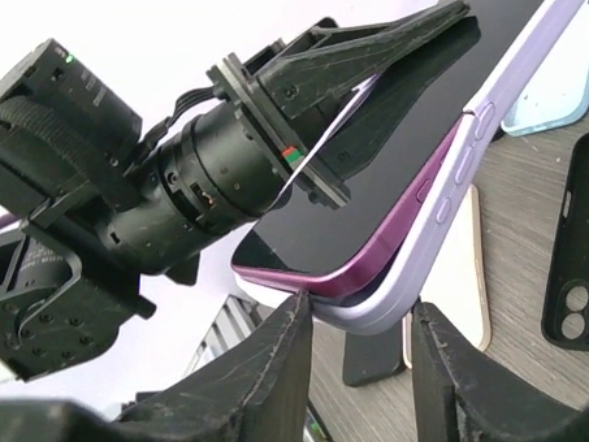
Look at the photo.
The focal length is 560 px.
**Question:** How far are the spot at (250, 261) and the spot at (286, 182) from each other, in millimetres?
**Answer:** roughly 66 millimetres

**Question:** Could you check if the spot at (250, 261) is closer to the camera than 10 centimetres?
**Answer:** no

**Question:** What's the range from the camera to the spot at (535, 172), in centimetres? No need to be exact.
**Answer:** roughly 40 centimetres

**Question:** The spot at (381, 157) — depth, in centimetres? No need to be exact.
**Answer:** roughly 17 centimetres

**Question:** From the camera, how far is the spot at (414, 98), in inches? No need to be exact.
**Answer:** roughly 7 inches

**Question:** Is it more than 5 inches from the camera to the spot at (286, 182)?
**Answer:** yes

